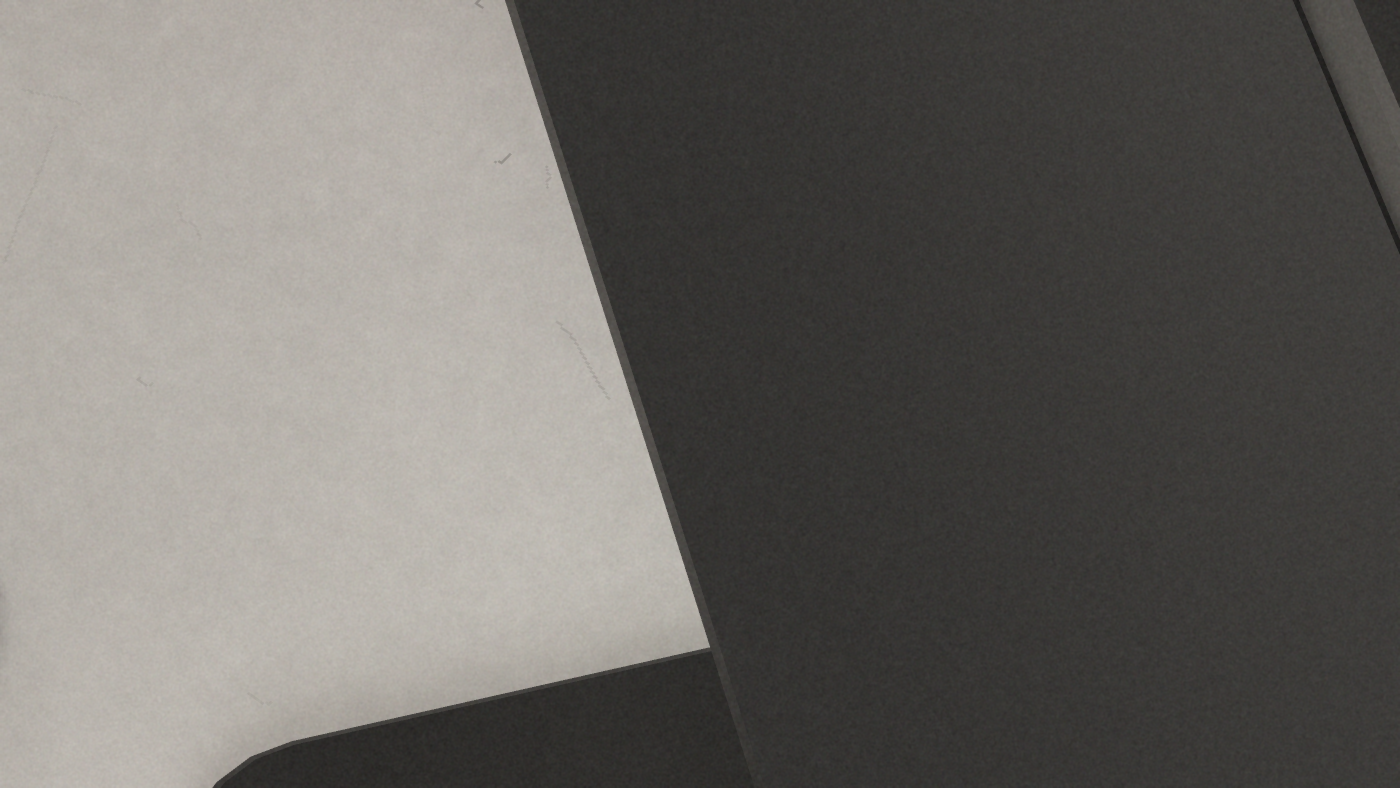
> The spot at pixel [610, 359] is it farther from camera than the spot at pixel [845, 287]? (Y/N)
Y
> Give me the range from the camera to the spot at pixel [1365, 91]. Roughly is fine. Tell me briefly.
Approximately 423 mm.
> More than 1400 mm between the camera and the spot at pixel [143, 18]? (Y/N)
N
> Who's farther from the camera here, the spot at pixel [1116, 105] or the spot at pixel [315, 748]? Tell me briefly.
I think the spot at pixel [315, 748].
